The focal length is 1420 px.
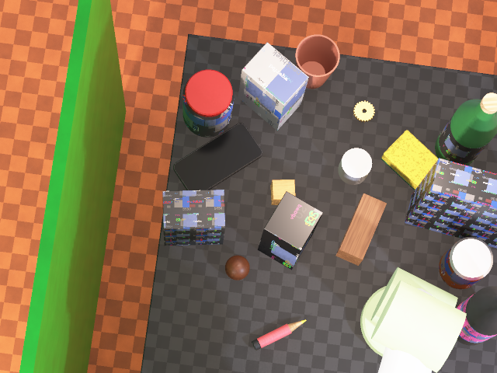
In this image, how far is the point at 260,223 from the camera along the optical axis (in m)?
2.487

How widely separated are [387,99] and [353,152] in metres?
0.145

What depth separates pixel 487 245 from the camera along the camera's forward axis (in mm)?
2388

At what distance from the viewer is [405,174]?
8.141 feet

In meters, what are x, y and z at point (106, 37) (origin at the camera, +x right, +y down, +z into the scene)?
(-0.249, -0.261, 2.492)

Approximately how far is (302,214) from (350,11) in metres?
1.058

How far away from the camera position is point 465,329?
2354 millimetres

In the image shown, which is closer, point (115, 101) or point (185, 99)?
point (185, 99)

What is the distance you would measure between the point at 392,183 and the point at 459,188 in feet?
0.944

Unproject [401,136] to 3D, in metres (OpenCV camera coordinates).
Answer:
(0.268, -0.088, 2.495)

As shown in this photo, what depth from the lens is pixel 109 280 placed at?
308.0 cm

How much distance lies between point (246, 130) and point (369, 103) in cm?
22.5

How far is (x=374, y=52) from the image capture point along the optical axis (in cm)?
322.1

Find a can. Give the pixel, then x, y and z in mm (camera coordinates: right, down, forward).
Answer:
(466, 263), at (365, 128, 2376)

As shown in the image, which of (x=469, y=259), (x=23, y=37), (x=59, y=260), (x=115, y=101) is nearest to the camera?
(x=59, y=260)

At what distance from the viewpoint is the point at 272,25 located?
10.576ft

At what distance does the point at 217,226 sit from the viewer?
232.6 cm

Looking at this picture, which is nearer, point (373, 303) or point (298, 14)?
point (373, 303)
